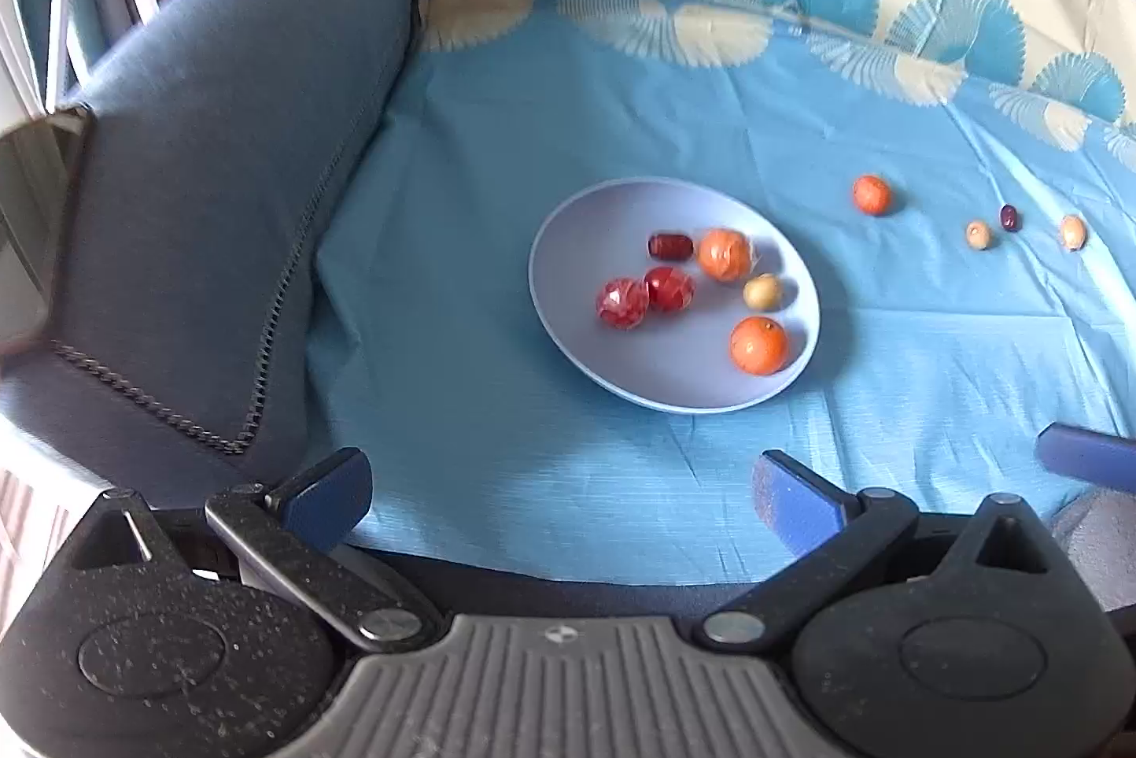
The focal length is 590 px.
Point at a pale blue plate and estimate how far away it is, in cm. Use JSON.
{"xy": [584, 355], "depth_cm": 34.6}
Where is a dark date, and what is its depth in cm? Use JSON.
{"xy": [1010, 217], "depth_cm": 48.0}
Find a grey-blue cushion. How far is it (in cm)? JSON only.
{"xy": [214, 166], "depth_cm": 27.1}
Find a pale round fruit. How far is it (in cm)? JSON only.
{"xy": [765, 292], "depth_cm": 38.3}
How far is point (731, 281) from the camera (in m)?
0.395
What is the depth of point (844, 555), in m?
0.075
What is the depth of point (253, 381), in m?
0.270
